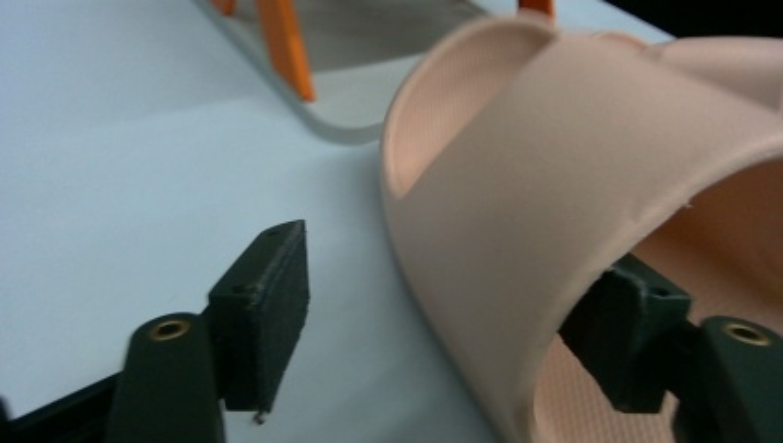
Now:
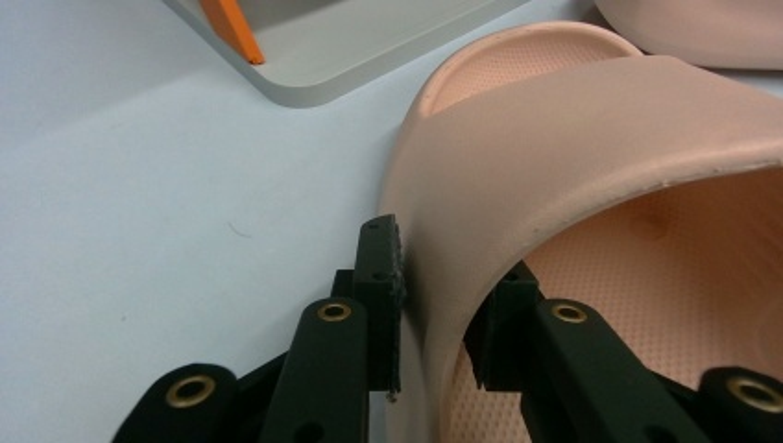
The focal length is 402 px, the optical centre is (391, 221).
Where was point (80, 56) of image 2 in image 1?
[144, 64]
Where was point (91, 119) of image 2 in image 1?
[151, 120]
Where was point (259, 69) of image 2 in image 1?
[308, 106]
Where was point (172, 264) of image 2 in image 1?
[219, 257]
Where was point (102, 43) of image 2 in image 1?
[165, 57]
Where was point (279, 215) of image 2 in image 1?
[317, 230]
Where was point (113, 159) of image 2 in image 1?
[170, 158]
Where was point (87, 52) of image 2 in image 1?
[151, 63]
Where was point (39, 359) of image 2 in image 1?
[93, 320]
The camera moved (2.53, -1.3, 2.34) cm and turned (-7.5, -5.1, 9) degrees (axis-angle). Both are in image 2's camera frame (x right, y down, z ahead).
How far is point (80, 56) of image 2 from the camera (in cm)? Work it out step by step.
Match in image 1: (144, 64)
Lens distortion: small
Without the rotation = (144, 64) rotated by (7.5, 5.1, -9) degrees = (154, 49)
Disparity in x = 154 - 80 = 74 px
Pixels from centre = 154 - 391 = -237 px
Depth = (focal length * move right - pixels from centre * move ahead) / disparity = (402 * 2.53 - (-237) * 2.34) / 74 = (1017.06 - (-554.58)) / 74 = 1571.64 / 74 = 21.2 cm
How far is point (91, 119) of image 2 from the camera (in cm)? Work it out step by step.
Match in image 1: (151, 120)
Lens distortion: small
Without the rotation = (151, 120) rotated by (7.5, 5.1, -9) degrees = (173, 105)
Disparity in x = 173 - 91 = 82 px
Pixels from centre = 173 - 391 = -218 px
Depth = (focal length * move right - pixels from centre * move ahead) / disparity = (402 * 2.53 - (-218) * 2.34) / 82 = (1017.06 - (-510.12)) / 82 = 1527.18 / 82 = 18.6 cm
